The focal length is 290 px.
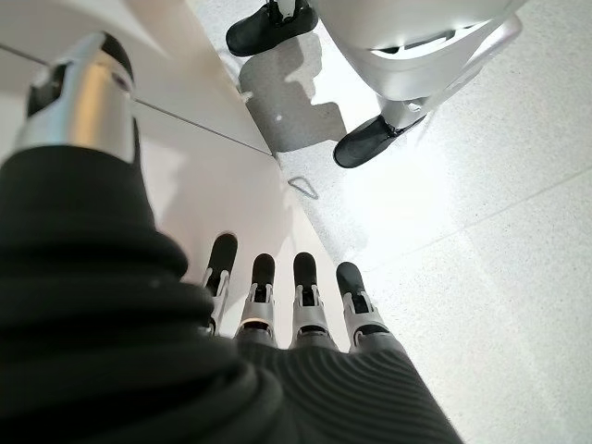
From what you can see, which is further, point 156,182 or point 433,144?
point 433,144

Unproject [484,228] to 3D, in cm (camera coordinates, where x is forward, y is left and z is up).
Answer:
(52.9, -36.8, -4.2)

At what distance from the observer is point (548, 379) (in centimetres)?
53.6

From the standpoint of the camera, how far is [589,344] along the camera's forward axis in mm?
525

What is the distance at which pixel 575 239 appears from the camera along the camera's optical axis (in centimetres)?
51.1

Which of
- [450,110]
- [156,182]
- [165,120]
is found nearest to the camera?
[156,182]

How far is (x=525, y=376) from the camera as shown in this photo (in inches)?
21.11

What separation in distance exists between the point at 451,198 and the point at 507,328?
0.258 m

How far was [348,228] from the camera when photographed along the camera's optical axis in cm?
56.1

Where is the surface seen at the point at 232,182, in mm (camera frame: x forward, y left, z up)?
(236, 37, 18)

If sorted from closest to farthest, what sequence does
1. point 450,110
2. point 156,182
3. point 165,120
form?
point 156,182 → point 165,120 → point 450,110

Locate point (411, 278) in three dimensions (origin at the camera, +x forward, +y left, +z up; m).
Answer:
(0.550, -0.250, -0.140)

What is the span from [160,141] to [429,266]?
0.542 metres

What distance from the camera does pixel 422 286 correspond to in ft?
1.801

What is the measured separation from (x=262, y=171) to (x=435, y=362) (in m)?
0.479

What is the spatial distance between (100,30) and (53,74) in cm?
11.7

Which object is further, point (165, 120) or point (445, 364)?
point (445, 364)

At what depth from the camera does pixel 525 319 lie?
53.6 centimetres

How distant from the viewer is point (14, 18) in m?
0.105

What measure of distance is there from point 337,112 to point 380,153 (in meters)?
0.112

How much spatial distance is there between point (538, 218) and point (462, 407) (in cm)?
35.7

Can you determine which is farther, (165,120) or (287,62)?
(287,62)

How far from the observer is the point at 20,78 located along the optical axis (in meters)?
0.095
